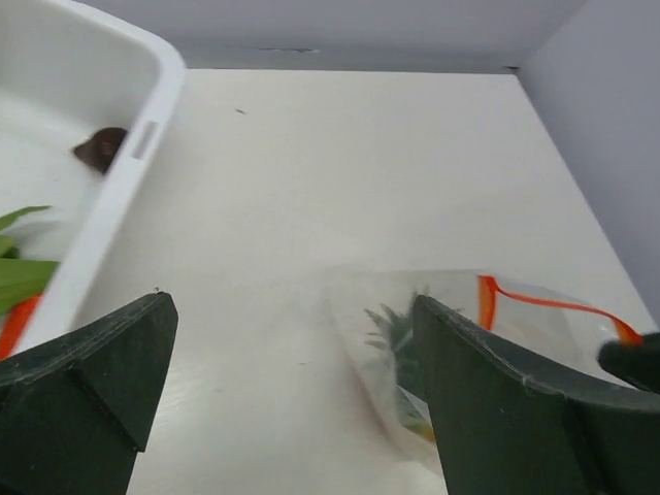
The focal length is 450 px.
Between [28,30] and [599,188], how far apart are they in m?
0.84

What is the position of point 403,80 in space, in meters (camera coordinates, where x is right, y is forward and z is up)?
(0.116, 0.721, 0.265)

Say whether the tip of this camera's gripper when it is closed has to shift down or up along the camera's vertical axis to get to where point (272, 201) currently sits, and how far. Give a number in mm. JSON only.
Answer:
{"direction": "up", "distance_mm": 73}

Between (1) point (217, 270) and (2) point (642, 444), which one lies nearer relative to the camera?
(2) point (642, 444)

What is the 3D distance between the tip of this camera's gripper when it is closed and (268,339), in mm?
327

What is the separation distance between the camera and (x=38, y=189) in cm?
42.7

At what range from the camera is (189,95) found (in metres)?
0.55

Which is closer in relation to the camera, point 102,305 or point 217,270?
point 102,305

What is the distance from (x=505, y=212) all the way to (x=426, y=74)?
0.26m

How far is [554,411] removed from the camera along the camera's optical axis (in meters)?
0.06

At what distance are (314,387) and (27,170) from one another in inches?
14.30

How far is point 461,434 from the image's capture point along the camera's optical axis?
10.1 cm

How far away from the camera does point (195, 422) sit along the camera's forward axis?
0.40 metres

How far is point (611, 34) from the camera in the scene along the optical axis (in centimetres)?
74.7

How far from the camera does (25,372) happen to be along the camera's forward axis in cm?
7.8

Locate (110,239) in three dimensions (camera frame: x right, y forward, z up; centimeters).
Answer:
(-14.9, 29.6, 0.5)

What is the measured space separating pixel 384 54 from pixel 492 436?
2.416ft

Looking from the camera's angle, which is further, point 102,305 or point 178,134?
point 178,134

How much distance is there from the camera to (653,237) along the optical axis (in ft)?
2.38

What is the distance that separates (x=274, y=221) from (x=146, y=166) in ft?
0.69

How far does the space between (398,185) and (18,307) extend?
464 mm

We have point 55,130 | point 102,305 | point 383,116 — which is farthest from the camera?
point 383,116

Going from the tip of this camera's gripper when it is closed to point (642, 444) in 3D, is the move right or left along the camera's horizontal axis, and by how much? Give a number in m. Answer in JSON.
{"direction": "right", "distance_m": 0.046}

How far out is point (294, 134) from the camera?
58.7cm

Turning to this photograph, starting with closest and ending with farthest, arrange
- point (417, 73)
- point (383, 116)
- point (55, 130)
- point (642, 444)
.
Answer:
point (642, 444) < point (55, 130) < point (383, 116) < point (417, 73)

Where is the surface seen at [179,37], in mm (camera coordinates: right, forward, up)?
(-195, 570, 272)

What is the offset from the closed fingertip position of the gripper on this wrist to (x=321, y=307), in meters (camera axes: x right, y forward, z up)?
(0.002, 0.352, -0.049)
